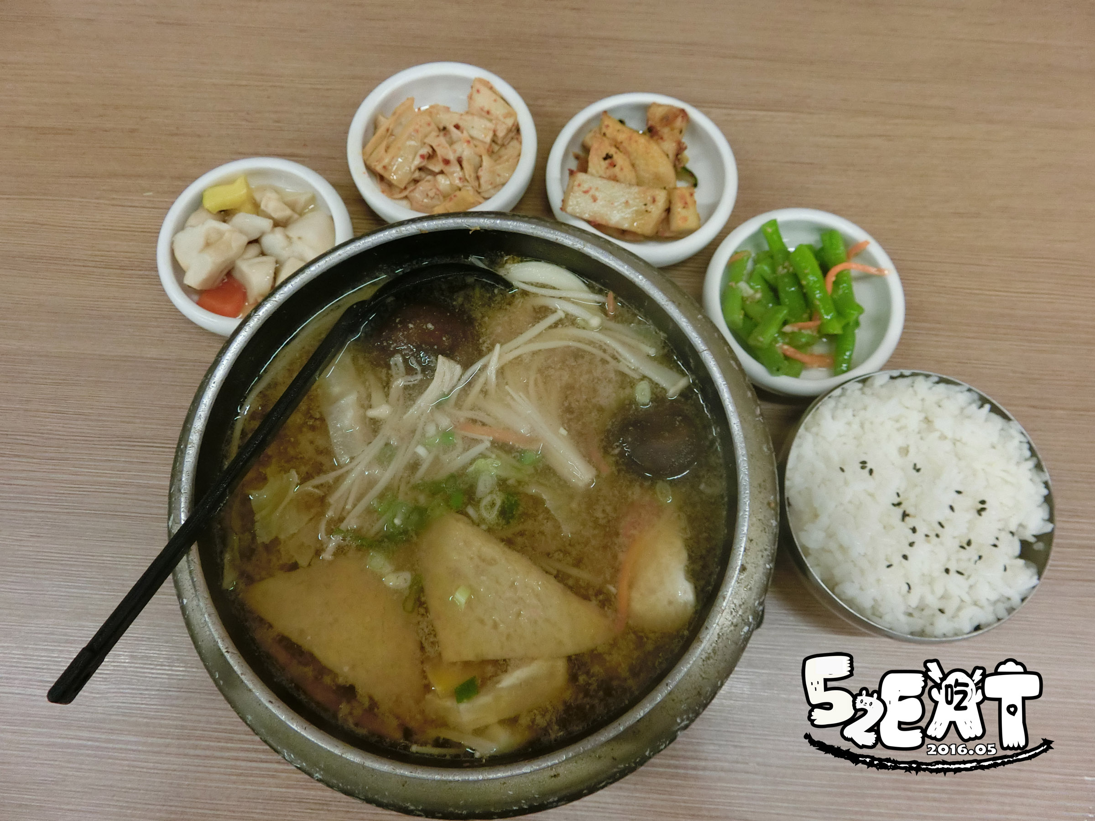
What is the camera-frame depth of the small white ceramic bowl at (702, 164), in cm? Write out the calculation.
Edges: (545, 180), (738, 179)
True span across the view ≈ 9.9 cm
Span in the image = √((738 − 545)² + (180 − 179)²) = 193 px
Focal length ≈ 790 px
Distance = focal length × true span ÷ span in the image = 790 × 9.9 ÷ 193 = 40.5 cm
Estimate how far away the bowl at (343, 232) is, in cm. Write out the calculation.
Edges: (170, 299), (323, 177)
True span across the view ≈ 9.8 cm
Span in the image = √((323 − 170)² + (299 − 177)²) = 196 px
Distance = focal length × true span ÷ span in the image = 790 × 9.8 ÷ 196 = 39.5 cm
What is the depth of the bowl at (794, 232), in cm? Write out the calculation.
Edges: (703, 302), (905, 302)
True span across the view ≈ 9.9 cm
Span in the image = 905 − 703 = 202 px
Distance = focal length × true span ÷ span in the image = 790 × 9.9 ÷ 202 = 38.7 cm
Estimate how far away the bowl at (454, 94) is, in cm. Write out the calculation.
Edges: (347, 141), (537, 141)
True span across the view ≈ 9.8 cm
Span in the image = 537 − 347 = 190 px
Distance = focal length × true span ÷ span in the image = 790 × 9.8 ÷ 190 = 40.7 cm
